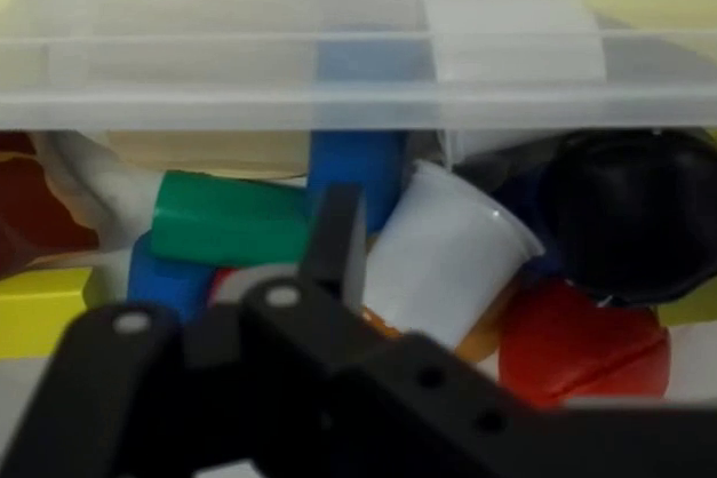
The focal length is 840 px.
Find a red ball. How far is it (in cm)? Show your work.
Position in the image: (581, 343)
Endpoints: (498, 343), (669, 343)
Size in pixels = 669 − 498 = 171 px
Real size ≈ 5.7 cm
Distance from the camera = focal length × real size ÷ size in pixels = 840 × 5.7 ÷ 171 = 28.0 cm
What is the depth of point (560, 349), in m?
0.273
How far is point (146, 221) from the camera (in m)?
0.273
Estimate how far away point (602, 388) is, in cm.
27.5
